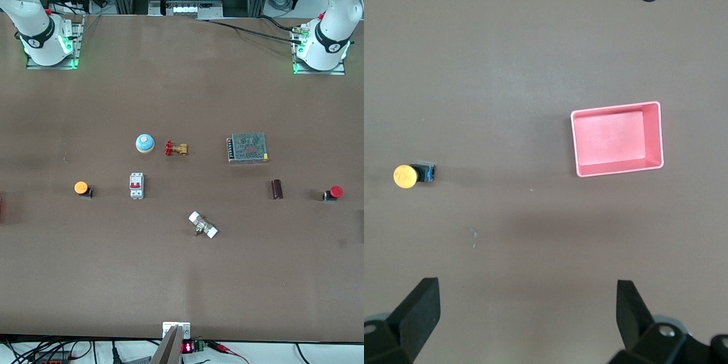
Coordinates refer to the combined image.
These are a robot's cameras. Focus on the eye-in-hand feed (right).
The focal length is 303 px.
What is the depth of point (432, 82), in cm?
54.4
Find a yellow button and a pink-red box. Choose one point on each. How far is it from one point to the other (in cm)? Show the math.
Yellow button: at (406, 174), depth ≈ 49.5 cm
Pink-red box: at (619, 168), depth ≈ 52.2 cm
Gap across the image ≈ 35.8 cm
Depth gap = 52.2 - 49.5 = 2.7 cm
Total distance = √(gap across the image² + depth gap²) = √(35.8² + 2.7²) = 35.9 cm
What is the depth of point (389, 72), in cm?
54.2
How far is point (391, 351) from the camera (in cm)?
9.3
